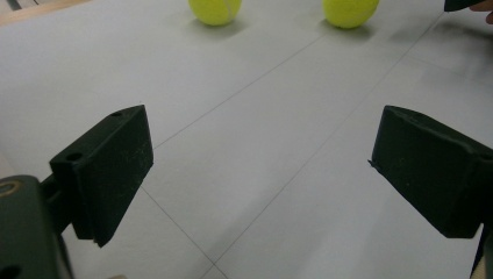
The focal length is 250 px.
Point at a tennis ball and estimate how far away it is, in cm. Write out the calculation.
Location: (214, 12)
Opposite edges: (193, 12), (237, 12)
Span in the image = 237 - 193 = 44 px
Real span ≈ 5.3 cm
Distance from the camera = focal length · real span / span in the image = 250 · 5.3 / 44 = 30.1 cm
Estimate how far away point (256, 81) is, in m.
0.247
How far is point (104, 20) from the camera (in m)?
0.325
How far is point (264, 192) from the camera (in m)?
0.166
